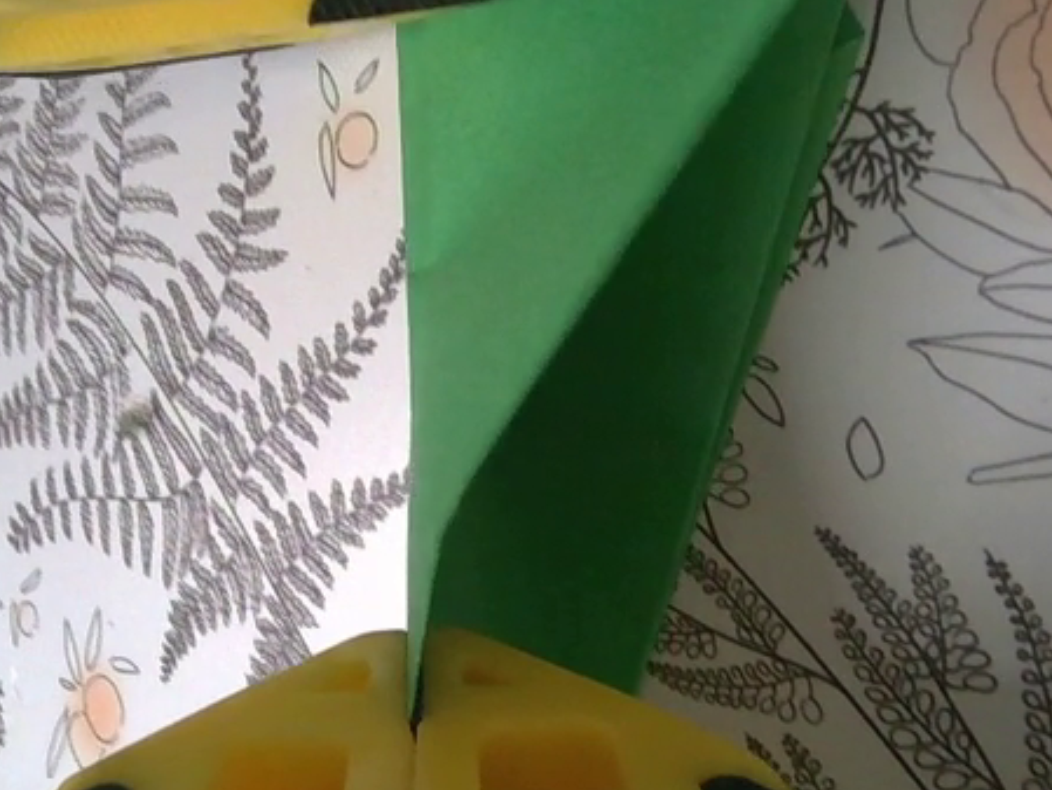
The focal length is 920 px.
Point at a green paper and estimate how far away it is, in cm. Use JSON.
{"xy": [617, 123], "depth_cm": 9.2}
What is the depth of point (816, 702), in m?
0.09
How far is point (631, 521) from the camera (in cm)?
9.5
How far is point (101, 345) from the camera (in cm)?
15.3
